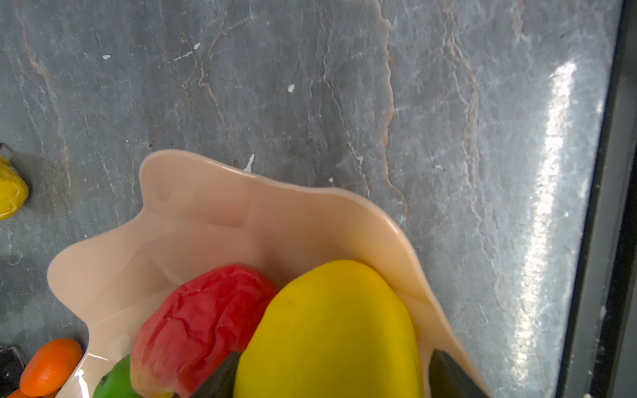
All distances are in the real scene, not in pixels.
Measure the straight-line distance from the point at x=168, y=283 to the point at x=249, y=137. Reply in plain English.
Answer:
distance from the point at x=168, y=283 to the point at x=249, y=137 is roughly 10.4 cm
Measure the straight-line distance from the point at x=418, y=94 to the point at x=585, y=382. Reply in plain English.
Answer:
distance from the point at x=418, y=94 to the point at x=585, y=382 is roughly 16.0 cm
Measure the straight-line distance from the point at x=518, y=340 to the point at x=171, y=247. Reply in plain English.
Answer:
distance from the point at x=518, y=340 to the point at x=171, y=247 is roughly 19.9 cm
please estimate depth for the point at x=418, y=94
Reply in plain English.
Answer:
The distance between the lens and the point at x=418, y=94 is 14.4 cm.
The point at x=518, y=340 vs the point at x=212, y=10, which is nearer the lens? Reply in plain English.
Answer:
In the depth comparison of the point at x=518, y=340 and the point at x=212, y=10, the closer one is the point at x=518, y=340.
